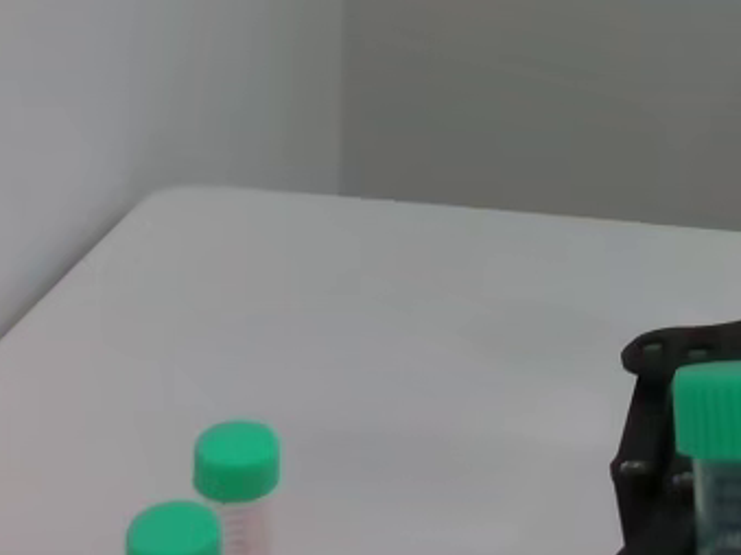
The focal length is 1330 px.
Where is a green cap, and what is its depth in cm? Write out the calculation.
Position in the image: (234, 455)
Opposite edges: (195, 462), (278, 462)
Size in the image = 278 − 195 = 83 px
Actual size ≈ 2.1 cm
Distance = focal length × actual size / size in the image = 1330 × 2.1 / 83 = 33.7 cm
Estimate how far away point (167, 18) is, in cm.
80.8
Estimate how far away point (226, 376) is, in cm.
62.9
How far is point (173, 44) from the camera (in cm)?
82.4
